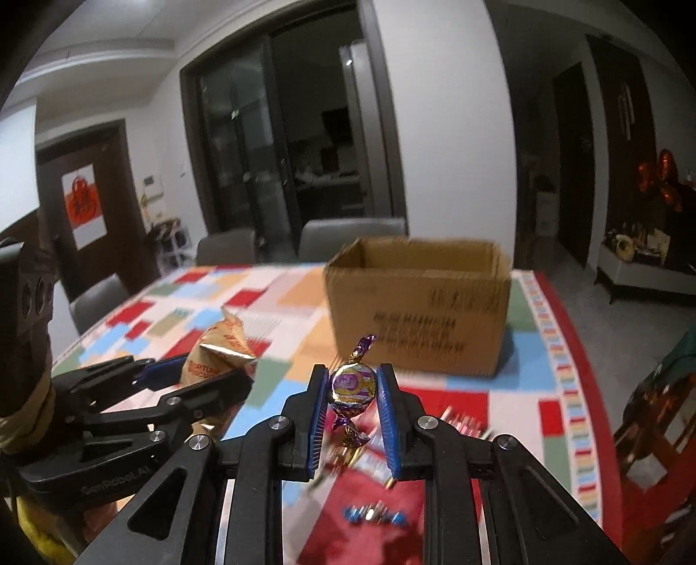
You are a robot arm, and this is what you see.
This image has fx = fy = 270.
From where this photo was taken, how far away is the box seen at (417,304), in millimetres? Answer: 303 millimetres.
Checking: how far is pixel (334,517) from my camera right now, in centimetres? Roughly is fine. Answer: Roughly 20 centimetres from the viewpoint.
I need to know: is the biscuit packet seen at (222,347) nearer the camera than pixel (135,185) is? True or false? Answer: True.
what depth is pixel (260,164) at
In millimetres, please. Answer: The depth is 1587 millimetres.
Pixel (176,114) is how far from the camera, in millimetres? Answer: Looks like 1417 millimetres.
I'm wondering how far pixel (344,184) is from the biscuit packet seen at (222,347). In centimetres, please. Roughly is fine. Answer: Approximately 350 centimetres.
